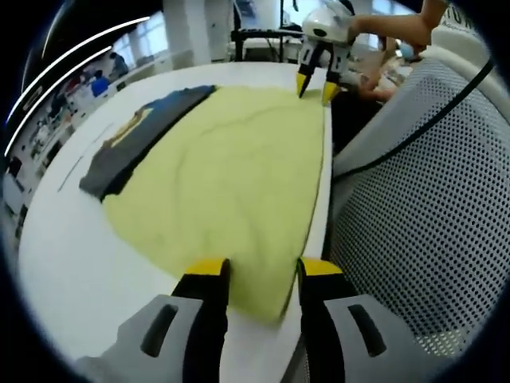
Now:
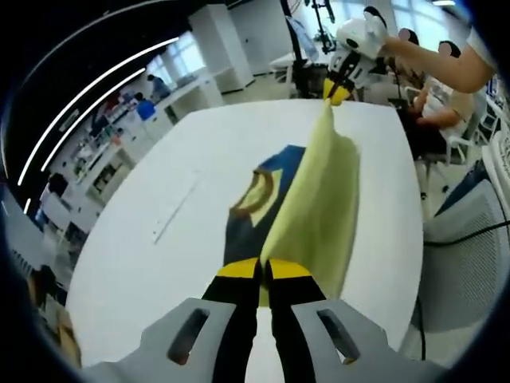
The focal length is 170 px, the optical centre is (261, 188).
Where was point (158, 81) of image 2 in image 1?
[120, 60]
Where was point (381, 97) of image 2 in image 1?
hidden
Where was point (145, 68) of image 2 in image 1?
[111, 46]
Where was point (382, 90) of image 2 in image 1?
hidden
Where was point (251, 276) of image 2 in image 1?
on the gripper
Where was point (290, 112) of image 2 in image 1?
[206, 71]
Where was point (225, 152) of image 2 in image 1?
[133, 106]
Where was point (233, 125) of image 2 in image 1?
[152, 86]
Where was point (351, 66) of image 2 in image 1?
moved
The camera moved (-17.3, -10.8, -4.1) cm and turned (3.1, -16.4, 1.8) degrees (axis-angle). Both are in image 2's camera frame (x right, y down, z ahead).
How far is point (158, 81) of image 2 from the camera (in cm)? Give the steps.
Match in image 1: (120, 60)
Lens distortion: too large to triangulate
Estimated depth ~ 324.8 cm
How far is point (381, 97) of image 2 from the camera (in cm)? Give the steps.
Match in image 1: hidden, so can't triangulate
Estimated depth ~ 111.7 cm
